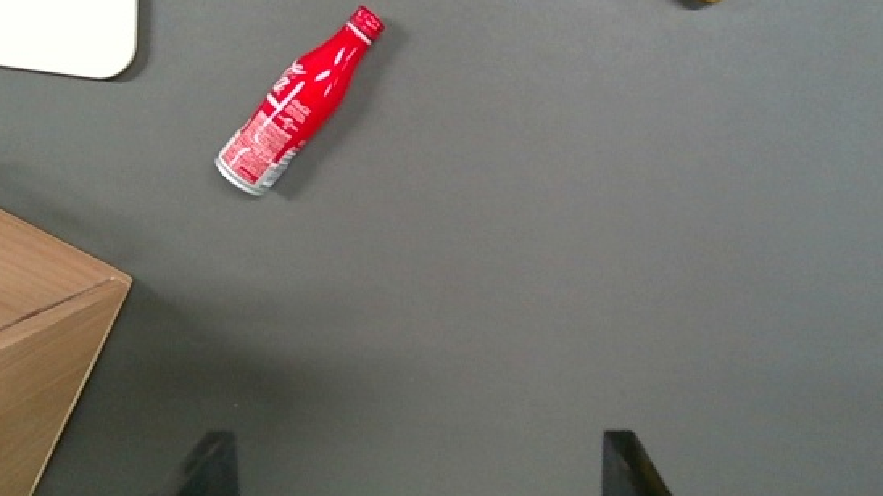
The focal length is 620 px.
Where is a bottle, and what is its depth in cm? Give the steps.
Position in the image: (303, 99)
Opposite edges: (234, 185), (372, 13)
Apparent size = √((372 − 234)² + (185 − 13)²) = 221 px
Physical size ≈ 18.7 cm
Depth = focal length × physical size ÷ apparent size = 620 × 18.7 ÷ 221 = 52.5 cm
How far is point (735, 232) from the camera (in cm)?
58.7
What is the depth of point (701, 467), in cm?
63.3
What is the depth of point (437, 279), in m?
0.595
